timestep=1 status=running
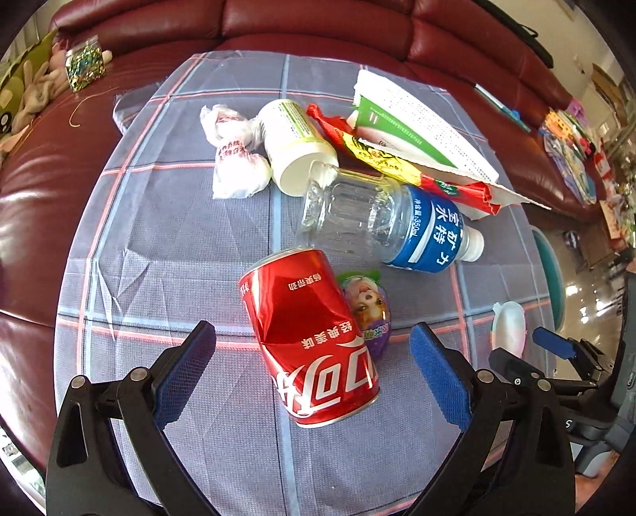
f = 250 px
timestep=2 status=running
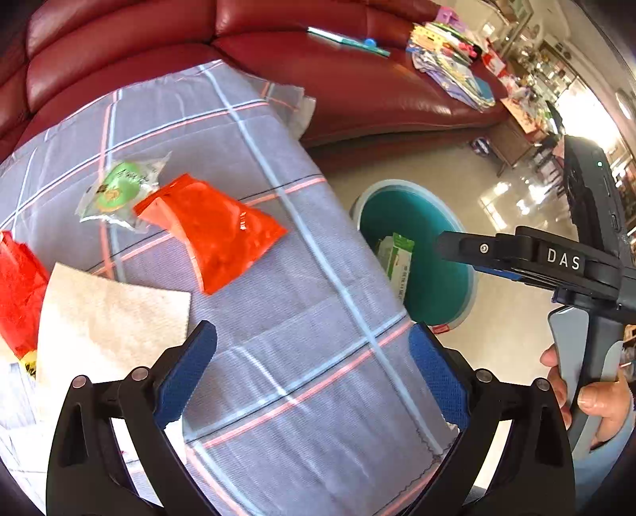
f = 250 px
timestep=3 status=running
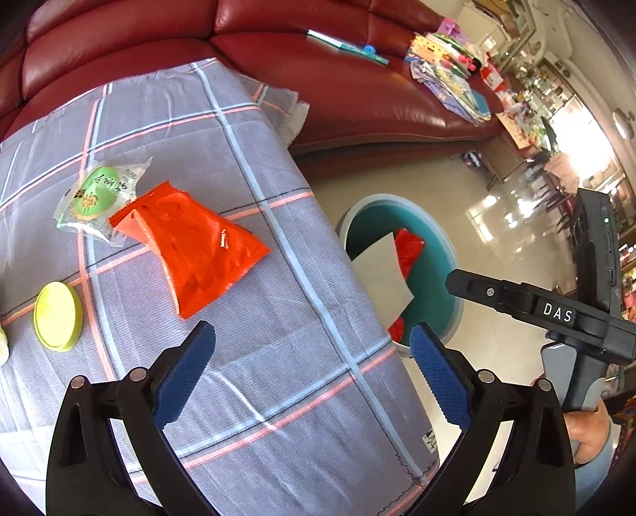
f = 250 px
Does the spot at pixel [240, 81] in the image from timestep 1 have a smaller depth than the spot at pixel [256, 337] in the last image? No
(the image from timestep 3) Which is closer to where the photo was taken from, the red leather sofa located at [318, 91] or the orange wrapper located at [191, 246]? The orange wrapper
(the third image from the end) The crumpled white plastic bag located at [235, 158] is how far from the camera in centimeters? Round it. 17 cm
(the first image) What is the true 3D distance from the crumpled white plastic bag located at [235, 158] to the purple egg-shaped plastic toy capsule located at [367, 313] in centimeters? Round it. 15 cm
